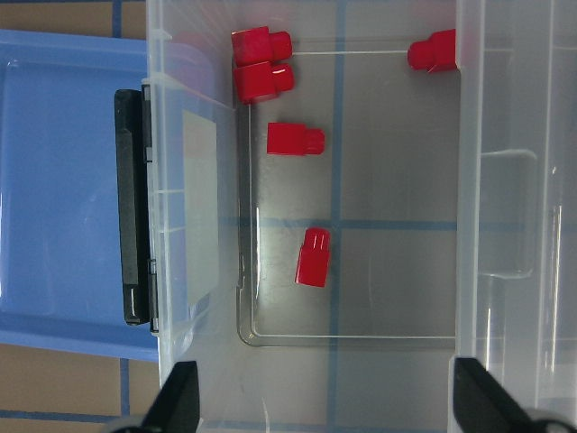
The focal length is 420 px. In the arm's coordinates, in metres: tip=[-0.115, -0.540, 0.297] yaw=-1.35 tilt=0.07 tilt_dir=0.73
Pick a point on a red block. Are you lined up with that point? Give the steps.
Red block: at (313, 257)
Going straight down, the gripper lands at: (314, 262)
Gap right in the image: about -0.001 m
Gap up in the image: about 0.004 m
Image right, in the arm's axes = (cos(yaw), sin(yaw)) = (cos(-1.35), sin(-1.35)) = (0.219, -0.976)
Image up, in the arm's axes = (-sin(yaw), cos(yaw)) = (0.976, 0.219)
Move = gap right * image right + gap up * image up = -0.001 * (0.219, -0.976) + 0.004 * (0.976, 0.219) = (0.004, 0.002) m
Goal = tip + move = (-0.115, -0.540) + (0.004, 0.002) = (-0.111, -0.538) m
Distance to move = sqrt(0.004^2 + 0.002^2) = 0.004 m
Lined up (within 0.02 m)? 0.004 < 0.02, so yes
